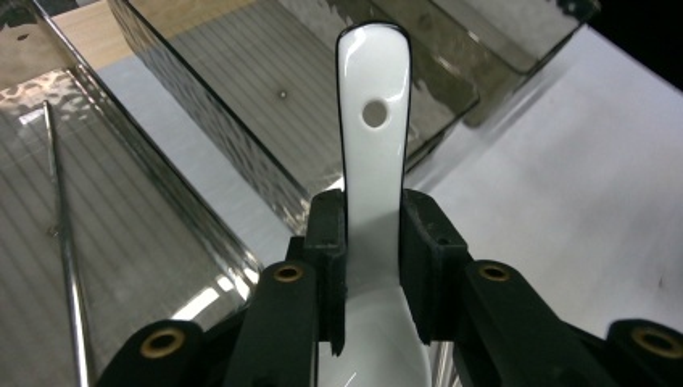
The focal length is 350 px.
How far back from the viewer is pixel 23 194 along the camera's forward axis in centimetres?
23.7

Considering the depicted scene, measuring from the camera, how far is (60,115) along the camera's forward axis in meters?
0.27

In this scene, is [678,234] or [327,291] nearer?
[327,291]

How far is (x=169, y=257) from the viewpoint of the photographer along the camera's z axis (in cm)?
23.7

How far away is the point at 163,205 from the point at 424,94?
0.22 meters

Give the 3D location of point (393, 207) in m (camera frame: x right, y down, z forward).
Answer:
(0.013, 0.003, 0.089)

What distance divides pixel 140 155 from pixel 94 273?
0.288 ft

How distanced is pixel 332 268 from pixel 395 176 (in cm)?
3.1

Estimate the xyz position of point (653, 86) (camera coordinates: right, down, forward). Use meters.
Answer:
(0.375, -0.129, 0.417)

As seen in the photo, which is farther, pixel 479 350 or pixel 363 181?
pixel 363 181

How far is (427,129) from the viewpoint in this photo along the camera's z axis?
0.31 m

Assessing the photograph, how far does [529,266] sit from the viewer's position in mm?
286

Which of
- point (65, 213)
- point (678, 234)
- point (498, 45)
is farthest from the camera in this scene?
point (498, 45)

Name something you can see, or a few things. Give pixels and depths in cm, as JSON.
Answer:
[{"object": "spoon", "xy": [371, 131], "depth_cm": 8.7}, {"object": "thin metal rod", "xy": [63, 234], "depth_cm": 23.1}]

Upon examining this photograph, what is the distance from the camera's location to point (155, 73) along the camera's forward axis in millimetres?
287

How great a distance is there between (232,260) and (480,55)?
250 mm

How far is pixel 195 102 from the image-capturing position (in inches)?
9.80

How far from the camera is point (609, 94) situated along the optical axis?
0.40 m
